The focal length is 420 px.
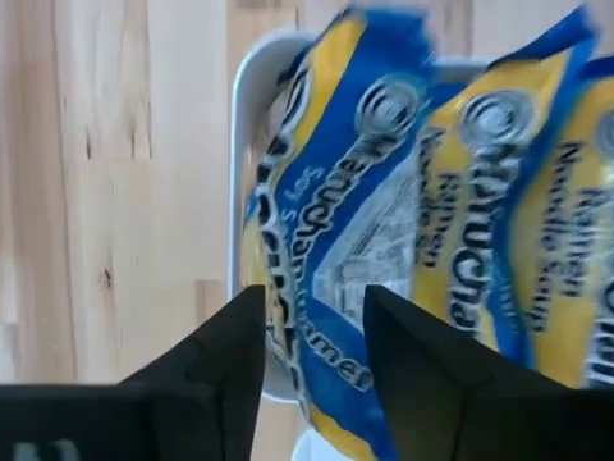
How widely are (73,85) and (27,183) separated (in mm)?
64

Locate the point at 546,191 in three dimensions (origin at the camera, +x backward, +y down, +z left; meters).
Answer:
(-0.144, -0.013, -0.081)

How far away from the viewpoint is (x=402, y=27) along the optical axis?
0.09m

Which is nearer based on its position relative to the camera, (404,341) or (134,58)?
(404,341)

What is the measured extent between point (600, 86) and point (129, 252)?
9.07 inches

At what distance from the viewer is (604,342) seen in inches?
5.66

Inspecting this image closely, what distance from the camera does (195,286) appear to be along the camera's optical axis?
237mm

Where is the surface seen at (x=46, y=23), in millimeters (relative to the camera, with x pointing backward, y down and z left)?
(-221, -117, 148)

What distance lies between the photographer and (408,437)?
0.260 feet

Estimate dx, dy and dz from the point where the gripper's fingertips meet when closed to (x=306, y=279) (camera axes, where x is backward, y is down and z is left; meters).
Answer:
(-0.002, -0.006, 0.003)

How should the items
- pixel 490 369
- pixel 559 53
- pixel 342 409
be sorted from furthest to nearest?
pixel 559 53, pixel 342 409, pixel 490 369

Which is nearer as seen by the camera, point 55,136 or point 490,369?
point 490,369

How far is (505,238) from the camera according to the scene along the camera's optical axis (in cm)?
15.1

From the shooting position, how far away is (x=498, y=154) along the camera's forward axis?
14.4 cm

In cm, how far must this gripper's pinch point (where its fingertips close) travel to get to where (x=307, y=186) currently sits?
3.1

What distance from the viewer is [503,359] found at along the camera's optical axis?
68 millimetres

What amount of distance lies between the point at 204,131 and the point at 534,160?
0.532 feet

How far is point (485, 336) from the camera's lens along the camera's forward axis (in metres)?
0.15

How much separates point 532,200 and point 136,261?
201 millimetres

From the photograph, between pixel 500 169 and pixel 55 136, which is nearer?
pixel 500 169

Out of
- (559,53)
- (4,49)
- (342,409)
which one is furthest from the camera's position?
(4,49)

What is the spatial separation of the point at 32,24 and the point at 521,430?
286 millimetres

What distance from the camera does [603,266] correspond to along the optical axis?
0.14 meters

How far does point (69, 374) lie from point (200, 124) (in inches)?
6.75

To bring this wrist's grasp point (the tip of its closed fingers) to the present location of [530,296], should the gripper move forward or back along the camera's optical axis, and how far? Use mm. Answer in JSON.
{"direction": "forward", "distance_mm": 43}

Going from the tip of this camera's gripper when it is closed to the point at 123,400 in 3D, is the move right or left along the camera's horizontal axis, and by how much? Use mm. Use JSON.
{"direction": "left", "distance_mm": 17}

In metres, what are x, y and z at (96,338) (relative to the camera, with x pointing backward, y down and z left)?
(-0.238, 0.066, 0.128)
